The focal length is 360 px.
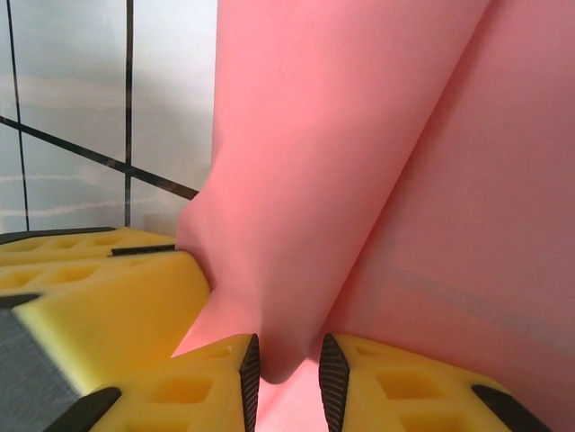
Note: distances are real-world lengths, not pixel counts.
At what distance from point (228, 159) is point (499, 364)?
7.7cm

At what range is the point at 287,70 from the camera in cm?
7.7

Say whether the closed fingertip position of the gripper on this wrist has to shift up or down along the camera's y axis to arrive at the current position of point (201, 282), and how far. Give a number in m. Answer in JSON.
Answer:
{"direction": "up", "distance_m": 0.017}

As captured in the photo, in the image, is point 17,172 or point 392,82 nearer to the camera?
point 392,82

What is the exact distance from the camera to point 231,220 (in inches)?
3.72

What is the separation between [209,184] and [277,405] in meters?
0.070

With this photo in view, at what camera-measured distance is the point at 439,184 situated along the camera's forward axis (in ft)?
0.231

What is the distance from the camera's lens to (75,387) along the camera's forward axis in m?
0.073

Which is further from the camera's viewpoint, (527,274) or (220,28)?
(220,28)

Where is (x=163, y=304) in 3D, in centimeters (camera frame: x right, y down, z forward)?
(-3.0, 2.1, 8.7)

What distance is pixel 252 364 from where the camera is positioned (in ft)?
0.281

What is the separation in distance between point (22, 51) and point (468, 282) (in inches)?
8.30

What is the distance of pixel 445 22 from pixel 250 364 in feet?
0.262

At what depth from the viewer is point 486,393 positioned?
0.197ft

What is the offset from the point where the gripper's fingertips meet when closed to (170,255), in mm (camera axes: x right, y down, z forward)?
(-33, -25, 1)

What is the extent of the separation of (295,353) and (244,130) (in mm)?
59

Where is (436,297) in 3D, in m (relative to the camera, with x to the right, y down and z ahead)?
(0.031, 0.016, 0.075)

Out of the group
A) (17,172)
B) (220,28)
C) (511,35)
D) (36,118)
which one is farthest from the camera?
(17,172)

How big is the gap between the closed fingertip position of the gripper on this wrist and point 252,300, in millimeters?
17

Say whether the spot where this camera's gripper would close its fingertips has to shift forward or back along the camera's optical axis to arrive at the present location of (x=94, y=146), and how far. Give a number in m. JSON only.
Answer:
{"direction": "forward", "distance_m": 0.051}

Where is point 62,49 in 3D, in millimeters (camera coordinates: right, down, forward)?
(-94, -71, 146)

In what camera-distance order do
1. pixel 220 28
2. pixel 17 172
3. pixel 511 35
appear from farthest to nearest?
pixel 17 172 > pixel 220 28 > pixel 511 35

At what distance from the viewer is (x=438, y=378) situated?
0.066 m

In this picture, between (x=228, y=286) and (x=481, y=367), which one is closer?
(x=481, y=367)

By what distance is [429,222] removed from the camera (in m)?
0.073

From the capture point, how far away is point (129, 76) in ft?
0.402
